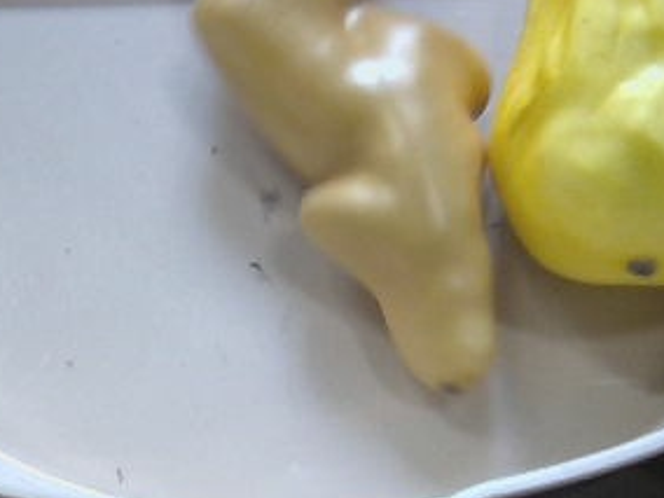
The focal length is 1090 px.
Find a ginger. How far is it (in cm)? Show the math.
Pixel: (358, 92)
Edges: (273, 147), (471, 51)
Size in pixels = sqrt((471 - 273)^2 + (147 - 51)^2) = 220 px
Real size: about 4.4 cm
Depth = focal length * real size / size in pixels = 1090 * 4.4 / 220 = 21.8 cm
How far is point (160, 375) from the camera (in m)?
0.220
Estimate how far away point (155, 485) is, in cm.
20.9
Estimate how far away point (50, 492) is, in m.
0.166
